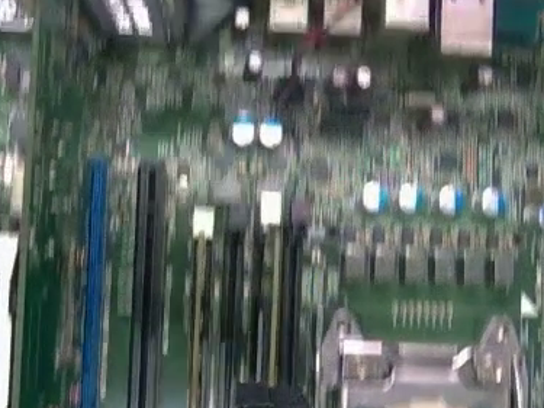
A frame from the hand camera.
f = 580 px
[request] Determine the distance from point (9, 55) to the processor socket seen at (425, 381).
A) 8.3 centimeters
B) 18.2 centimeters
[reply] B
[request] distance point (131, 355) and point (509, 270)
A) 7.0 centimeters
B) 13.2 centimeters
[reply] B
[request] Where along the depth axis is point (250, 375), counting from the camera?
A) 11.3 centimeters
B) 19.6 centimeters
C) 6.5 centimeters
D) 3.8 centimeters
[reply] B
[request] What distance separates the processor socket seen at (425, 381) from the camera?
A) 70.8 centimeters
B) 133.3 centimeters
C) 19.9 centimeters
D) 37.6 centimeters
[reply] C
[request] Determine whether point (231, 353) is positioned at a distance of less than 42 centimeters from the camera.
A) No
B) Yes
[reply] B
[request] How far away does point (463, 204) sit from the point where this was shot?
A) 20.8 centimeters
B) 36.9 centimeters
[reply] A
